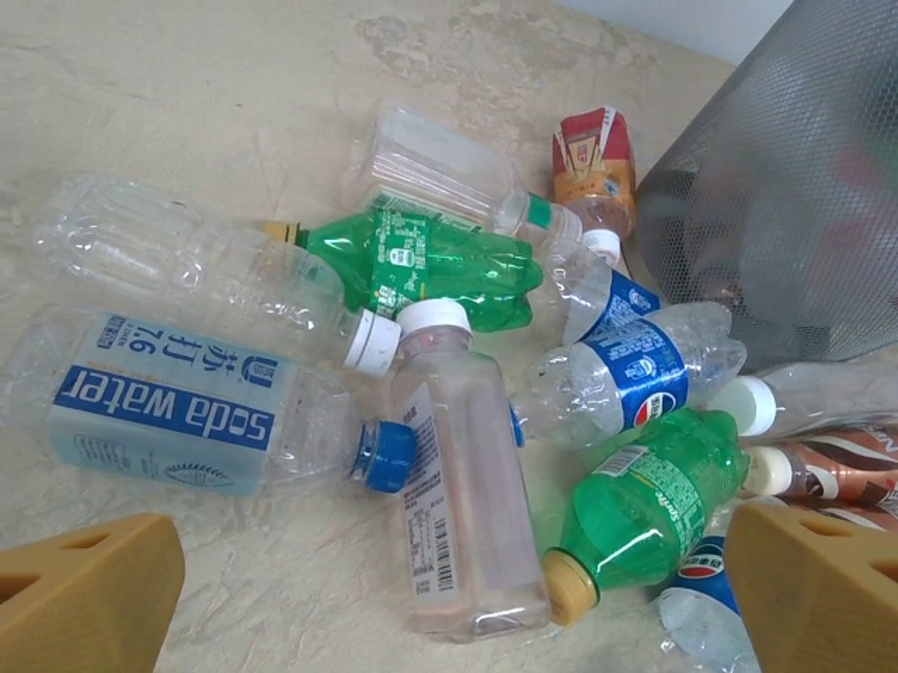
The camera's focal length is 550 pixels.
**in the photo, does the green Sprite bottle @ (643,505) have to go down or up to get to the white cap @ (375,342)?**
Up

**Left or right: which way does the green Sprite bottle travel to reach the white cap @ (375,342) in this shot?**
Left

